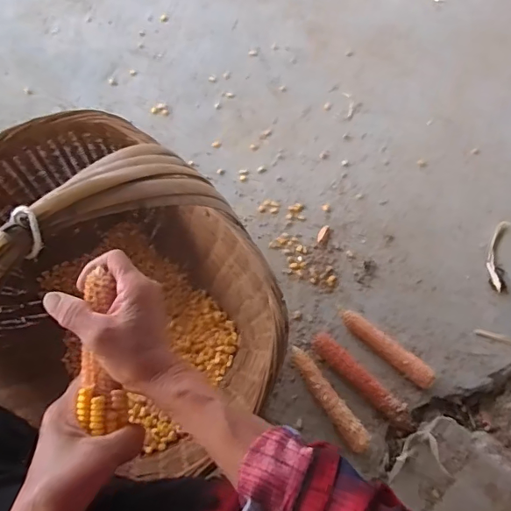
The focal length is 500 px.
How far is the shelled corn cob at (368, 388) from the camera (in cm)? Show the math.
Edges: (314, 336), (413, 429)
True size ≈ 22.3 cm
Size in the image = √((413 − 314)² + (429 − 336)²) = 136 px
Distance from the camera = focal length × true size ÷ size in the image = 500 × 22.3 ÷ 136 = 82.0 cm
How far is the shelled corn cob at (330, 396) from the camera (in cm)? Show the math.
Edges: (293, 345), (366, 451)
True size ≈ 20.8 cm
Size in the image = √((366 − 293)² + (451 − 345)²) = 129 px
Distance from the camera = focal length × true size ÷ size in the image = 500 × 20.8 ÷ 129 = 80.6 cm
